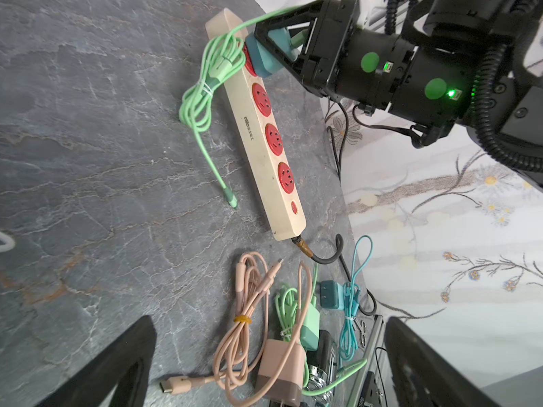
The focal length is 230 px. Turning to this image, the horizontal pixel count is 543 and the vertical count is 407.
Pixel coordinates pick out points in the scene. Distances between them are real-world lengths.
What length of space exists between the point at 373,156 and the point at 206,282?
1.965 ft

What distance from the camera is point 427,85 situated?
0.18 meters

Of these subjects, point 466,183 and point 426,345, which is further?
point 466,183

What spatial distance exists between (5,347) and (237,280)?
0.479 feet

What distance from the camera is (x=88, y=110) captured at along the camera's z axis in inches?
6.23

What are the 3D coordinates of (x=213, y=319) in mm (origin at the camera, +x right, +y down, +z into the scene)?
(-51, 96, 203)

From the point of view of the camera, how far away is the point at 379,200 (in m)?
0.65

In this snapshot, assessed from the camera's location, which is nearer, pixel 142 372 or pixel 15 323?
pixel 142 372

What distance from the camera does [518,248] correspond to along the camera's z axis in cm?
51.0

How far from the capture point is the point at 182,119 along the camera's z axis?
22.1 cm

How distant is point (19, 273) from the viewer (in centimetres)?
11.5

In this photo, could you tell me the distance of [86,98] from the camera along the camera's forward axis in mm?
159

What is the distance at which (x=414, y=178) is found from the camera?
603 mm

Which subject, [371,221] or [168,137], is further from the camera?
[371,221]

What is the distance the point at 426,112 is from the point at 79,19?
11.04 inches

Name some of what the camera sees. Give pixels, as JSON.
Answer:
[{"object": "light green cable", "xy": [202, 102]}]

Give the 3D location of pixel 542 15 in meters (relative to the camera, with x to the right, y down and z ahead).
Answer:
(0.182, -0.118, 0.150)

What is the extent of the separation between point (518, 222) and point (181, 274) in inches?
27.66
